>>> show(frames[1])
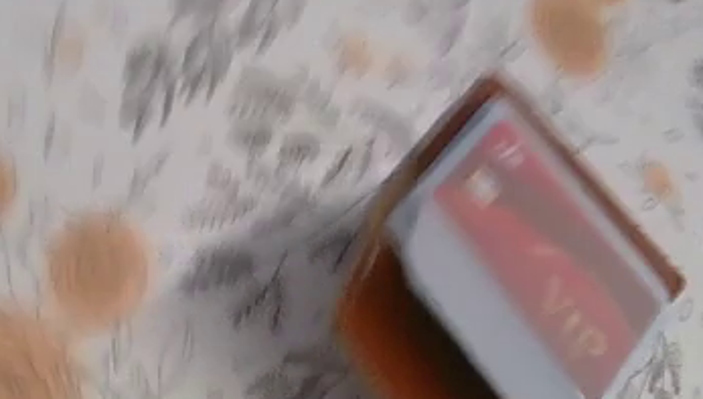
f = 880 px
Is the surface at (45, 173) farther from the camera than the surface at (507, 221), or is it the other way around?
The surface at (507, 221).
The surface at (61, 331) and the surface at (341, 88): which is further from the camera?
The surface at (341, 88).
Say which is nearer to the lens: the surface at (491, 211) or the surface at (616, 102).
The surface at (491, 211).
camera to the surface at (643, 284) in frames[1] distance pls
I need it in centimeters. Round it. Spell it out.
Thirty-three centimetres.
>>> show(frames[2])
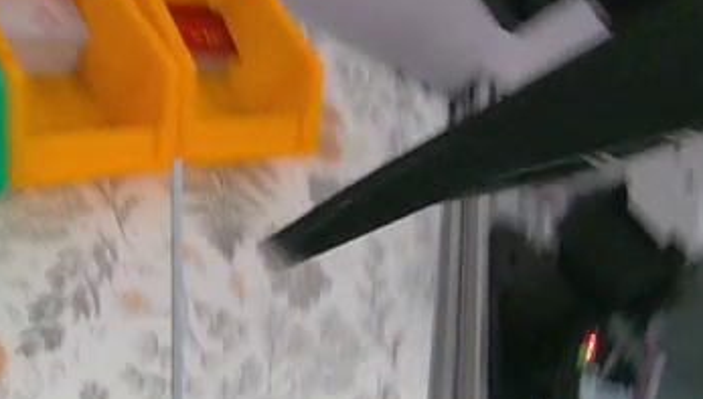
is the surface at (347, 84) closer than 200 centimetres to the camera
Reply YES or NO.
YES.
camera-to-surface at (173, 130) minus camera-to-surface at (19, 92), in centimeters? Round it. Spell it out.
Nine centimetres.
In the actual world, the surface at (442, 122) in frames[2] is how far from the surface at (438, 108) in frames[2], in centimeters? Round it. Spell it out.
Two centimetres.
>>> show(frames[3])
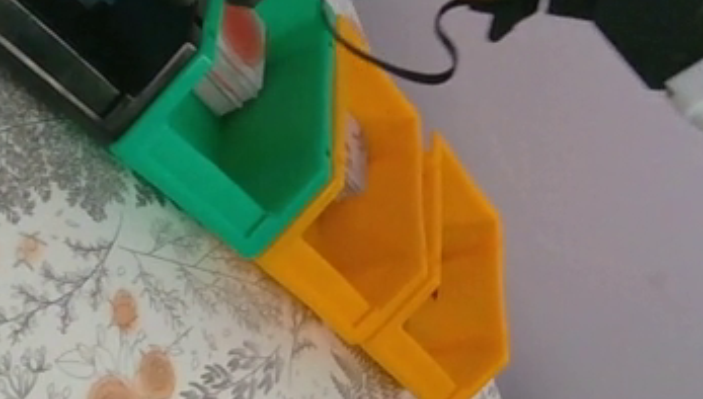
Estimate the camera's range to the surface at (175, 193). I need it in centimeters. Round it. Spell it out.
Forty-six centimetres.
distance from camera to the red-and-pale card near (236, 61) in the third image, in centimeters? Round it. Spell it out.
Fifty-four centimetres.
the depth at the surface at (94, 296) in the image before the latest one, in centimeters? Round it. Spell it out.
Forty-nine centimetres.
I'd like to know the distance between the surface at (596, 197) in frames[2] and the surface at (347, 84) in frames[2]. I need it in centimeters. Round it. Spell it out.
Twenty-six centimetres.
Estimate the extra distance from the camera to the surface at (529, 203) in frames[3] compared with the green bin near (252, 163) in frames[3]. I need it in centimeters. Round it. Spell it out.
Thirty-six centimetres.
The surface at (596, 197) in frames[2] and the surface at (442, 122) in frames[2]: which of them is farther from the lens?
The surface at (442, 122) in frames[2].
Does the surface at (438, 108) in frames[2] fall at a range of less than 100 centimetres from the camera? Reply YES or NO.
YES.
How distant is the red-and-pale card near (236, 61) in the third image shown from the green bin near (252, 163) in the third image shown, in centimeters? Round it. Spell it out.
Six centimetres.
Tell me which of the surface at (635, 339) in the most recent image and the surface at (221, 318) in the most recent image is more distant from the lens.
The surface at (635, 339) in the most recent image.
